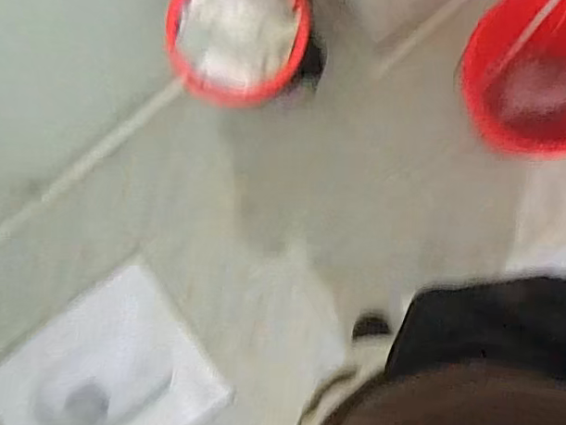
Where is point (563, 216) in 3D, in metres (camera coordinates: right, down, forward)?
(0.637, 0.006, 1.160)

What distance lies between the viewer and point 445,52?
1206 millimetres

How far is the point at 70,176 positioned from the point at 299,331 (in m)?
0.722

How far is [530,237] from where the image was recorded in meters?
1.175

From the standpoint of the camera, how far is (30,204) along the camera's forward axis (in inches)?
60.05

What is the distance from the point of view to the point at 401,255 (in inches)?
51.20

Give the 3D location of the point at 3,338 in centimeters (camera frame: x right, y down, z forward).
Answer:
(-82.5, 38.0, 169.9)

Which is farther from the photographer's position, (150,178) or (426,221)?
(150,178)

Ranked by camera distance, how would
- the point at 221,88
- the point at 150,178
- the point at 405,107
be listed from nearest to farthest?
1. the point at 221,88
2. the point at 405,107
3. the point at 150,178

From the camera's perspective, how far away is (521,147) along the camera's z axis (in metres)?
1.138

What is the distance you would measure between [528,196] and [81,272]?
3.986 ft

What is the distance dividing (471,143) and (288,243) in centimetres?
49.7

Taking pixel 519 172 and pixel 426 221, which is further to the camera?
pixel 426 221

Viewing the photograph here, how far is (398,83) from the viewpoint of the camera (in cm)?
127.0

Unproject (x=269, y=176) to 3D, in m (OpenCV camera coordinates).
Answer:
(-0.030, -0.085, 1.332)

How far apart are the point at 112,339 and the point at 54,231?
1.105 feet

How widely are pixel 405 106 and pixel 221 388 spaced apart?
823 millimetres

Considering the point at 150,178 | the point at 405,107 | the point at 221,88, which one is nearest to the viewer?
the point at 221,88

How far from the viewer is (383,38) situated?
48.97 inches

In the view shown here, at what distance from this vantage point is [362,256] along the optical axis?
1.321m

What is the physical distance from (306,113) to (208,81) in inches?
11.80

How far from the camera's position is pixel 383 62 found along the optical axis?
4.146 feet

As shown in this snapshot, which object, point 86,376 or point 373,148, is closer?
point 373,148
